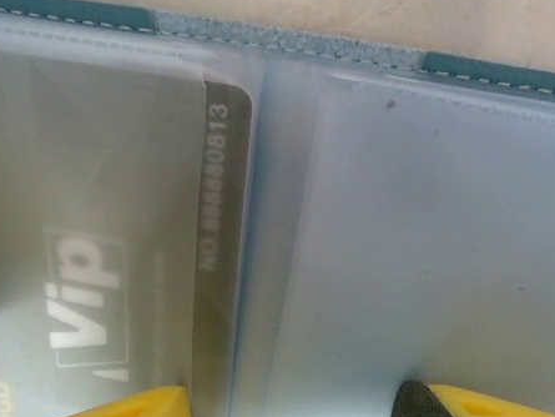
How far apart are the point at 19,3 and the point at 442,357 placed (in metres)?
0.10

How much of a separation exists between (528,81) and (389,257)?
3.5 centimetres

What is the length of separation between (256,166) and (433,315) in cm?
4.1

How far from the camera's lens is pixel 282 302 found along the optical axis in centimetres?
8.6

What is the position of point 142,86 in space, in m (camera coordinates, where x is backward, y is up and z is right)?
(-0.083, 0.020, -0.022)

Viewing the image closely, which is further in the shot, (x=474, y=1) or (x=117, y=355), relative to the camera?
(x=117, y=355)

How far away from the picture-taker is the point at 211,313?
88 mm

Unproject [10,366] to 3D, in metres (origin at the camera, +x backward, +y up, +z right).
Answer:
(-0.099, -0.032, -0.054)

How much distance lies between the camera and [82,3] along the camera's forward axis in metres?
0.08

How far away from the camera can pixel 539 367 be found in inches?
3.36

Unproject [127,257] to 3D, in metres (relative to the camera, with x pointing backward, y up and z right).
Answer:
(-0.088, -0.009, -0.026)

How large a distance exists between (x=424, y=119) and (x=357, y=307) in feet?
0.11

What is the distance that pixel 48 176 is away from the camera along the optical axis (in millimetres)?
86

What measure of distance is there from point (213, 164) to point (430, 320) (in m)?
0.05

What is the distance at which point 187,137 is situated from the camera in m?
0.08

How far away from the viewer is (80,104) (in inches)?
3.28

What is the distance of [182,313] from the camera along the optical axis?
3.51 inches

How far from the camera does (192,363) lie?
0.302ft
